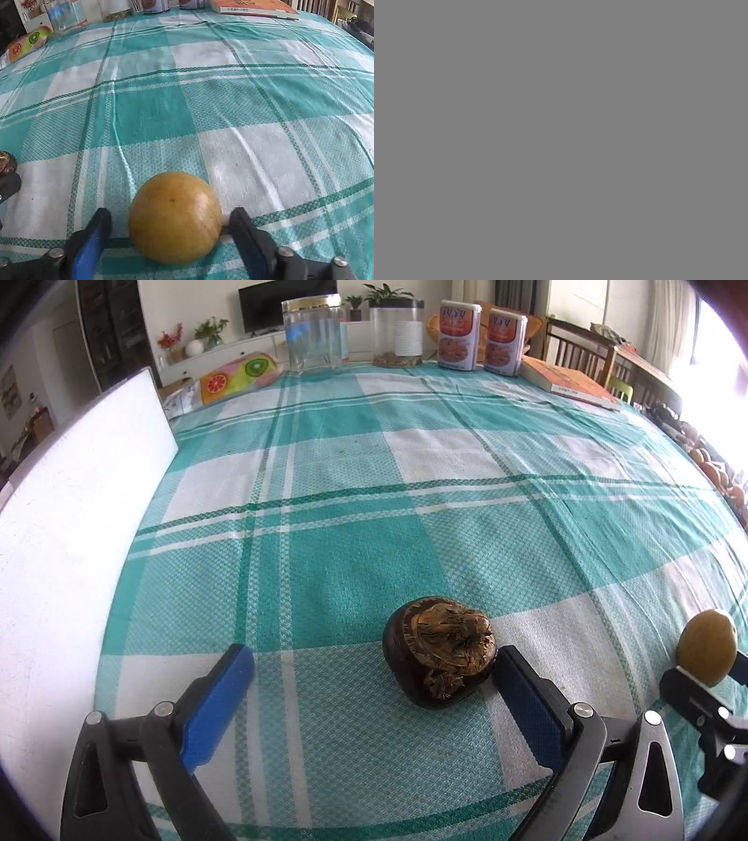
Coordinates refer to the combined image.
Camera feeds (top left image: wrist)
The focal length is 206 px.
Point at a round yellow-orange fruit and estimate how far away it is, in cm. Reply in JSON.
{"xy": [174, 217], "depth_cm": 8.2}
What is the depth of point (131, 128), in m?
0.17
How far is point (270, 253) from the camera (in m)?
0.07
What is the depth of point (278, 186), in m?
0.13
